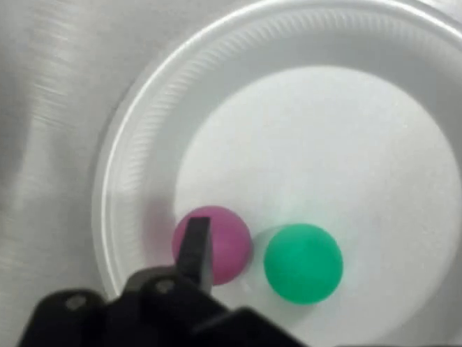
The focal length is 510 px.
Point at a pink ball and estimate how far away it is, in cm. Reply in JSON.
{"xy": [232, 242], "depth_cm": 24.7}
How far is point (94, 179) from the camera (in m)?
0.252
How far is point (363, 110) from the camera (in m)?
0.267
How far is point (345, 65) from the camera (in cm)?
26.1
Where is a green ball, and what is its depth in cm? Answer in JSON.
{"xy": [303, 256], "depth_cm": 24.6}
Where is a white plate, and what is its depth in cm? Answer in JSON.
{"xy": [331, 115], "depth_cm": 26.8}
